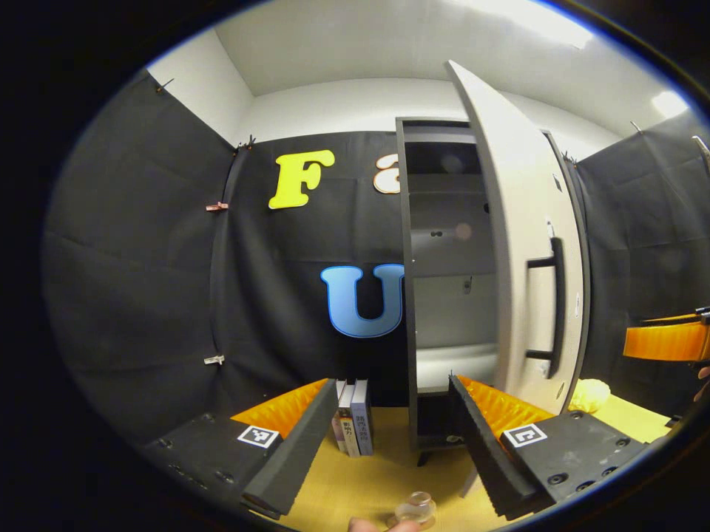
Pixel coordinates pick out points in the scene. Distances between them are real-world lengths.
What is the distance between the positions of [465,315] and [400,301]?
0.843 feet

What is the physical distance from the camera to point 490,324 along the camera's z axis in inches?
24.67

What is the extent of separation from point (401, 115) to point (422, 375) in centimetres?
126.4

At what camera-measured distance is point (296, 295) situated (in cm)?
89.8

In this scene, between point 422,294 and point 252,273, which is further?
point 252,273

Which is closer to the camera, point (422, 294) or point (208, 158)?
point (422, 294)

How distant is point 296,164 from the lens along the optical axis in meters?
0.95

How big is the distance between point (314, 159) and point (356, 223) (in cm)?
40.2

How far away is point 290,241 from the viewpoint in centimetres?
91.7

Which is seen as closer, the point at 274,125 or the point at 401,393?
the point at 401,393

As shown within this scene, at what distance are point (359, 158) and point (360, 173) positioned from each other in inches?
3.58

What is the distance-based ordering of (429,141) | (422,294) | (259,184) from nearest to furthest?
(429,141)
(422,294)
(259,184)

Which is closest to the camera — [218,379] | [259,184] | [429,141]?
[429,141]

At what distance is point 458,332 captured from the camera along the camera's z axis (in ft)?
2.11

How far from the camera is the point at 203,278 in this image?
0.83 m

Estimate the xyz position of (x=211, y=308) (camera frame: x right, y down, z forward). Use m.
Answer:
(-0.613, 0.196, 0.851)

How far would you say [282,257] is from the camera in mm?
915

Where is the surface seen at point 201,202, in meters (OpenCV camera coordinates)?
(-0.673, -0.305, 0.829)

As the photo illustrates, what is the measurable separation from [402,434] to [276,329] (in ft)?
2.12

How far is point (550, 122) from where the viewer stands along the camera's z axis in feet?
2.67

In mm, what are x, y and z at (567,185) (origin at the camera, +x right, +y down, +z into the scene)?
(422, -195, 307)

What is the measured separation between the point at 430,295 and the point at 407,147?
469mm

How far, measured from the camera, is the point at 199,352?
0.73 meters
